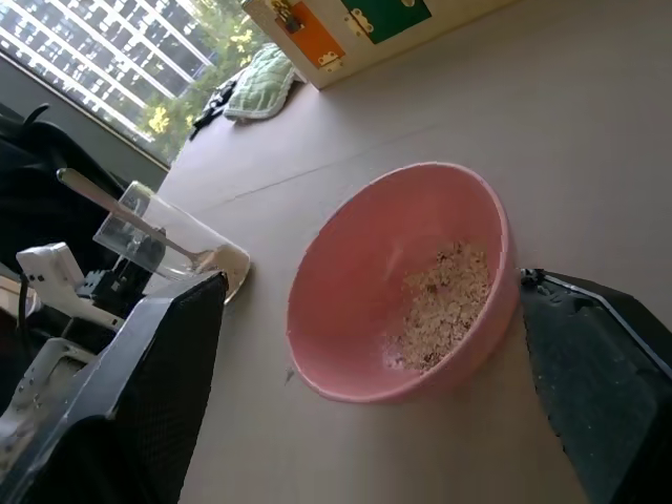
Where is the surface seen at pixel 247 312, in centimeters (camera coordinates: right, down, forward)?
(-7.8, 5.2, 37.9)

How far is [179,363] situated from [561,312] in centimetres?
7.2

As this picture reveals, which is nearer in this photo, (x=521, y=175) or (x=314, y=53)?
(x=521, y=175)

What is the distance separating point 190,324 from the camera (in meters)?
0.078

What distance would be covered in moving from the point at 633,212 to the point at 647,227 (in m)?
0.010

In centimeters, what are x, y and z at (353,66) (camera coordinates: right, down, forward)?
(2.1, -19.5, 42.9)

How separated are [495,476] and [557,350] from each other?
124mm

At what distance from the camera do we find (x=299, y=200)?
0.415m

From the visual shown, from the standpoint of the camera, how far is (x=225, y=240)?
1.249 feet

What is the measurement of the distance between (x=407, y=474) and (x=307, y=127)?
1.275 feet

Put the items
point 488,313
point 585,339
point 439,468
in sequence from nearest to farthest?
point 585,339
point 488,313
point 439,468

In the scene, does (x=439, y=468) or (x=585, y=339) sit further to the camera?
(x=439, y=468)

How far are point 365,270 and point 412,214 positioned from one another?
42mm

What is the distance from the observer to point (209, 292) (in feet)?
0.292

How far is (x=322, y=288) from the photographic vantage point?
24.1 centimetres

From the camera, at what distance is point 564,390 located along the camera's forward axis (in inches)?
3.13

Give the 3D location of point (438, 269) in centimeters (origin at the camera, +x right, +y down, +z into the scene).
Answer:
(5.8, 0.8, 23.1)

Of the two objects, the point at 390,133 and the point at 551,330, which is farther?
the point at 390,133

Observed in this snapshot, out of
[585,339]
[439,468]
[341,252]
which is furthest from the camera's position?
[341,252]

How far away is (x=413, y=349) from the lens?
228 mm

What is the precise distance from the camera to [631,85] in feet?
0.750

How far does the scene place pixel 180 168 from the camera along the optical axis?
78.8 cm
